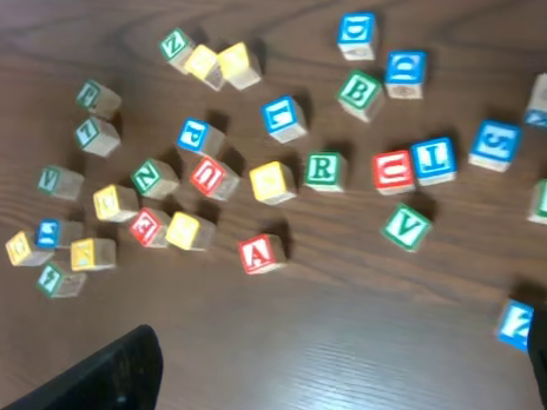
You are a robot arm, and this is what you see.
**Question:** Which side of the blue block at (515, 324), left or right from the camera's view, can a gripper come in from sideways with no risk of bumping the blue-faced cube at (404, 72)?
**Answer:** right

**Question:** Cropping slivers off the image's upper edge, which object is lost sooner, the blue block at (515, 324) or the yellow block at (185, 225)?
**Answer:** the yellow block

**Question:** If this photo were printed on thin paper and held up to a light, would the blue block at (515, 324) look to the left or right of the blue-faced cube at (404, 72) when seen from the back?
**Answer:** left

